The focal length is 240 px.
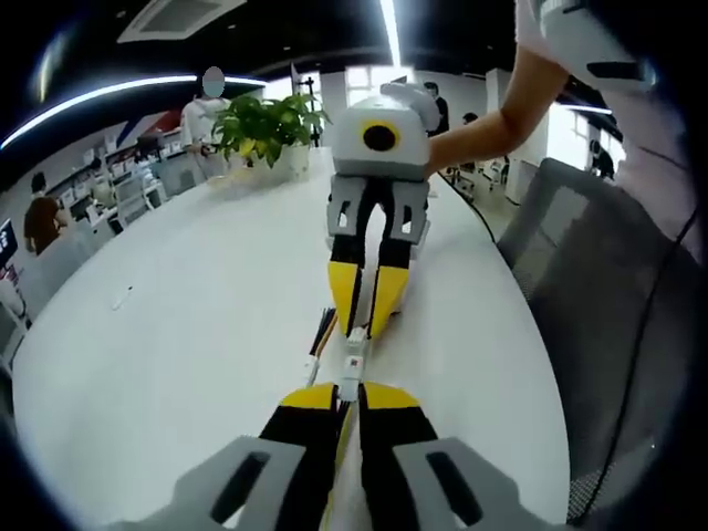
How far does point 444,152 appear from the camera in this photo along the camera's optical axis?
26.1 cm

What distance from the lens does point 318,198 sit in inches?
20.60

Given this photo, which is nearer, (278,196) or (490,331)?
(490,331)

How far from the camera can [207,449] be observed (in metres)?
0.11

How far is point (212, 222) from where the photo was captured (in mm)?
463

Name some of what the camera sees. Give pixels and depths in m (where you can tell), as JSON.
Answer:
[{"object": "potted green plant", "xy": [266, 116], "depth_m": 0.532}, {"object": "grey mesh chair", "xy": [597, 277]}, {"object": "white oval tabletop", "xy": [166, 332], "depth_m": 0.201}, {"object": "mating white JST socket connector", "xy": [355, 339], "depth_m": 0.146}]

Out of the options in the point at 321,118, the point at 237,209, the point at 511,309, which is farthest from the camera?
the point at 321,118

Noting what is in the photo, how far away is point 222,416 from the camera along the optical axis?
135 millimetres

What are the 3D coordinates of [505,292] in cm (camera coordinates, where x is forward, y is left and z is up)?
(23.5, -18.1, -2.2)

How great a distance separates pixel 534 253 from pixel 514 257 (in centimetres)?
4.0

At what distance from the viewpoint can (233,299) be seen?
0.25 m

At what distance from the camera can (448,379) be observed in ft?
0.52

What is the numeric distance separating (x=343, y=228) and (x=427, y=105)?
122 mm

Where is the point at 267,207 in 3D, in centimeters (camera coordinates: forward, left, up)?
(50.7, 20.1, 15.6)

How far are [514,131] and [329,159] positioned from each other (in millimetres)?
939

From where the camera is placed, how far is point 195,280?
283 millimetres

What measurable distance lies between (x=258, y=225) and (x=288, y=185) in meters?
0.31

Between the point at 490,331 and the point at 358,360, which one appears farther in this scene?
the point at 490,331
